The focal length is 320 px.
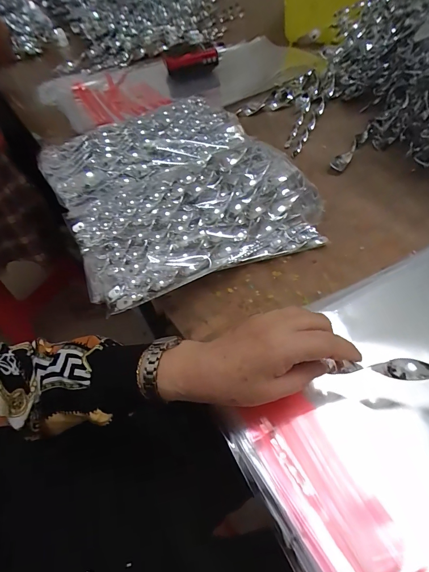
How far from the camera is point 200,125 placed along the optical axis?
0.505 metres

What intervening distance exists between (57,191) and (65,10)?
814mm

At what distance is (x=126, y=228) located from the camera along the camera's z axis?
37.9 cm

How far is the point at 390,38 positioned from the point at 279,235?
18.16 inches

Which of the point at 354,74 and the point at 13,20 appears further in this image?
the point at 13,20

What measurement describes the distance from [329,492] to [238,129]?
0.517 metres

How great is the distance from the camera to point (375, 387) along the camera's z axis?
0.330 m

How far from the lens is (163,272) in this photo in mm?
350

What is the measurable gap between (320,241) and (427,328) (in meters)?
0.159

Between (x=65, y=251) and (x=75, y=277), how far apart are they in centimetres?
9.0

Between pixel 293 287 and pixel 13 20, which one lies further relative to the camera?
pixel 13 20

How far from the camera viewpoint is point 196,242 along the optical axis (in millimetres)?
371

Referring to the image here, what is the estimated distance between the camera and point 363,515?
10.41 inches

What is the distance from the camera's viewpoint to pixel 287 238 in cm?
42.3

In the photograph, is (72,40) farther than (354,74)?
Yes

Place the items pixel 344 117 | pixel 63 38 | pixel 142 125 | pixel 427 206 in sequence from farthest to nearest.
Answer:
pixel 63 38 → pixel 344 117 → pixel 142 125 → pixel 427 206

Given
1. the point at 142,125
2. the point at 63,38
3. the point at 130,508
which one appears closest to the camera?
the point at 130,508

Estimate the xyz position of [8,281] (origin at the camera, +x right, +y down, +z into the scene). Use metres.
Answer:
(-0.579, -0.012, 0.907)

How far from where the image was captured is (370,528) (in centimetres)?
25.7

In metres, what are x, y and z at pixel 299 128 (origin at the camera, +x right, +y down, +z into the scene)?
(0.161, -0.299, 0.613)

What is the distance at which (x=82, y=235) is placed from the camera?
37.5 cm

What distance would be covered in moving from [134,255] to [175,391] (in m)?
0.156

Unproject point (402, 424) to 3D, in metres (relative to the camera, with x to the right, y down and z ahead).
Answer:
(0.179, 0.132, 0.308)
